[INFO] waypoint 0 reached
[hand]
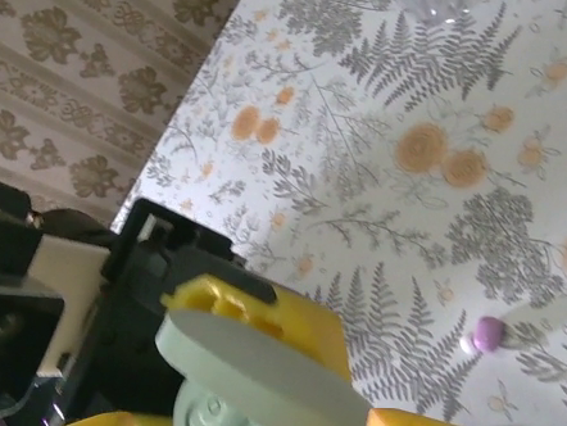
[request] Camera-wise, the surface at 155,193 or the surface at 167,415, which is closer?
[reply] The surface at 167,415.
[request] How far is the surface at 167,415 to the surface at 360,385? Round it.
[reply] Around 20 cm.
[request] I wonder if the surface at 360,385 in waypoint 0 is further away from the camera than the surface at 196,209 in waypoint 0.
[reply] No.
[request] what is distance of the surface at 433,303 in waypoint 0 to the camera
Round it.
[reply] Around 34 cm.
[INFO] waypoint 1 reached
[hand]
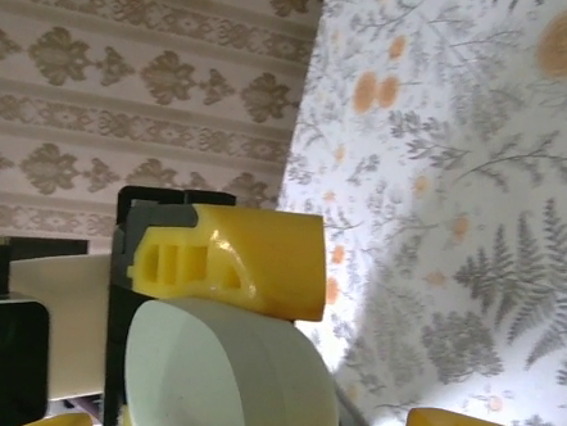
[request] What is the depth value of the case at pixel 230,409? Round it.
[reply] Around 8 cm.
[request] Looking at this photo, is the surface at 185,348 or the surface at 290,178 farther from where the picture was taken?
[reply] The surface at 290,178.
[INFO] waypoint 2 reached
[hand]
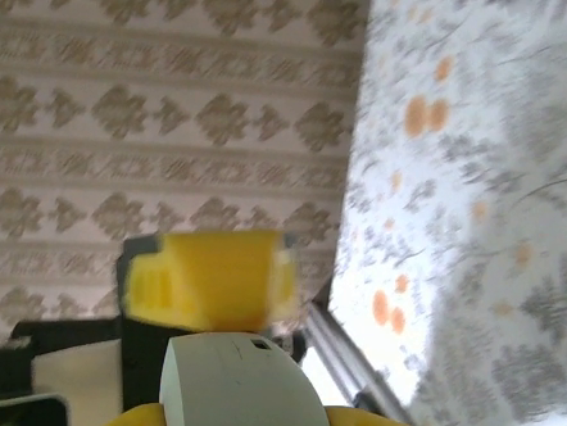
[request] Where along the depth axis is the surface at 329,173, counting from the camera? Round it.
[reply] Around 74 cm.
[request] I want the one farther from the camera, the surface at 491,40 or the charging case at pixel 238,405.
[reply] The surface at 491,40.
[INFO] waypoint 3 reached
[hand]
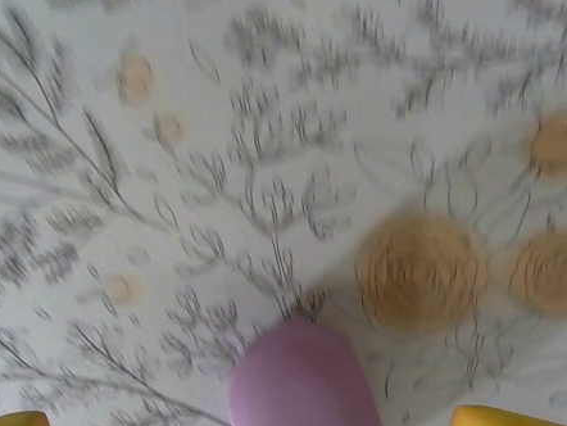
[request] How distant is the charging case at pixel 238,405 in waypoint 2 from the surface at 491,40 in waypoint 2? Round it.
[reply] Around 39 cm.
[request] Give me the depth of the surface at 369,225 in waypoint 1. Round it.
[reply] Around 48 cm.
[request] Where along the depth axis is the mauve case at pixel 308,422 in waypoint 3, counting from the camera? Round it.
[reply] Around 14 cm.
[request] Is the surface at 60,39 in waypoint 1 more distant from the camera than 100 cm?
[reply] No.
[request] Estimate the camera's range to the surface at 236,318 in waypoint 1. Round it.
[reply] Around 10 cm.
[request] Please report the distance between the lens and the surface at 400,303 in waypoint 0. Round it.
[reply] Around 36 cm.
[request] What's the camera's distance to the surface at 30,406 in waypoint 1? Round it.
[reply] Around 15 cm.
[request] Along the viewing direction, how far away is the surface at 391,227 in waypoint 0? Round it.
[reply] Around 38 cm.
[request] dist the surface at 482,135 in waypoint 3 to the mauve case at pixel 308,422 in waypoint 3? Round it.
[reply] Around 10 cm.
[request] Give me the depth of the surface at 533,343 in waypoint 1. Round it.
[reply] Around 30 cm.
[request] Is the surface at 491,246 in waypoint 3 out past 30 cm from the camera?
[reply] No.
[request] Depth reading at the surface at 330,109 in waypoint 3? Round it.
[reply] Around 15 cm.
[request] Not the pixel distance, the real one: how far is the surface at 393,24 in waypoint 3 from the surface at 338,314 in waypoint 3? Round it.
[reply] Around 9 cm.
